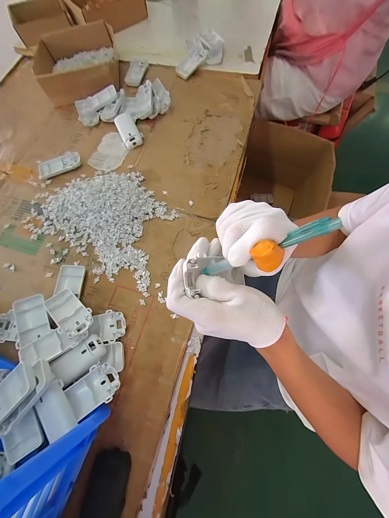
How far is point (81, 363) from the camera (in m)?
0.317
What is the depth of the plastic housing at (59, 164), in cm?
48.4
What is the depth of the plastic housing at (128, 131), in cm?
50.5
